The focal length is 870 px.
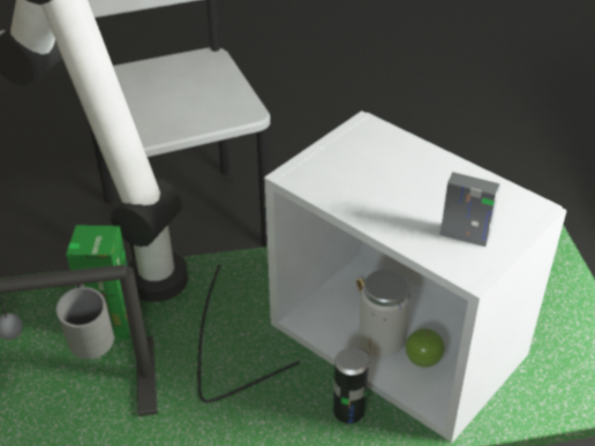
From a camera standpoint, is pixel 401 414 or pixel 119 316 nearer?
pixel 401 414

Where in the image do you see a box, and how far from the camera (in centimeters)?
(469,209), 118.2 centimeters

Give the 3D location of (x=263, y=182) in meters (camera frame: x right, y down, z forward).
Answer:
(-0.094, -0.113, 2.473)

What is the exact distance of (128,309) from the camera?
4.414 ft

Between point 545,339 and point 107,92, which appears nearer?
point 107,92

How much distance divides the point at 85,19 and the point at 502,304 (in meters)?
0.731

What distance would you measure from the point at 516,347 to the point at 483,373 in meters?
0.114

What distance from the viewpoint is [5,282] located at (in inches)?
50.32

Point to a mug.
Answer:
[82,312]

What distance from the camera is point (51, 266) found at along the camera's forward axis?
258.7 centimetres

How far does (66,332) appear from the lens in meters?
1.300

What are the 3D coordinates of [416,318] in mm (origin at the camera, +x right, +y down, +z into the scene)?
(212, 171, 1537)

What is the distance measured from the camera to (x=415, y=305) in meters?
1.561

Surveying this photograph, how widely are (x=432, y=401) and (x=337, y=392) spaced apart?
16.9 centimetres

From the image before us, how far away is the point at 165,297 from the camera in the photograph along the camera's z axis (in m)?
1.591

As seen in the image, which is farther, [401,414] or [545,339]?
[545,339]

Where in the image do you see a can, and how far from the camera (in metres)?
(351, 385), 1.320 metres

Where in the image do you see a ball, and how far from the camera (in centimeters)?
[8,326], 132.3 centimeters

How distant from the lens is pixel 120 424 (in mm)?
1399

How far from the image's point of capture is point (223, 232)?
269.4 centimetres

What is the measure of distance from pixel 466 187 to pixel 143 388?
2.085 feet
